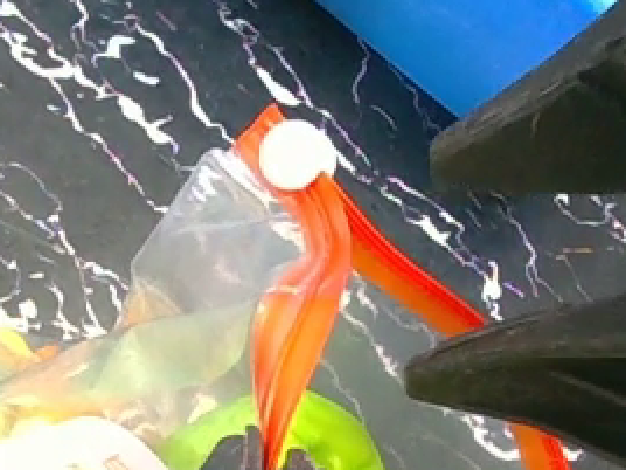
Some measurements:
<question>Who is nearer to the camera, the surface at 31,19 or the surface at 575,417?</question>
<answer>The surface at 575,417.</answer>
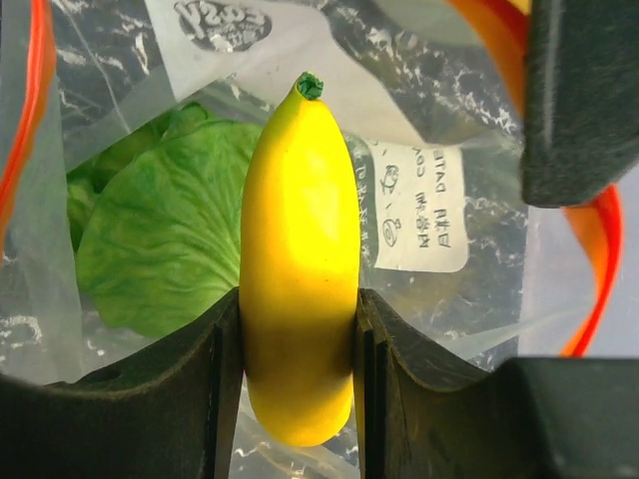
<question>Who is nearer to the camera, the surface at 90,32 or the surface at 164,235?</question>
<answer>The surface at 164,235.</answer>
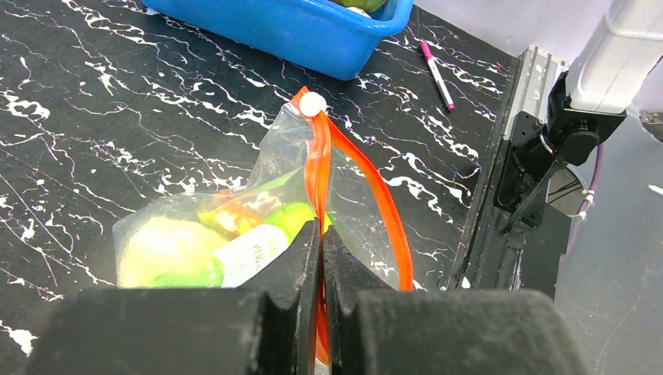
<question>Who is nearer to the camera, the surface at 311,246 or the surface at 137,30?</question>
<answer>The surface at 311,246.</answer>
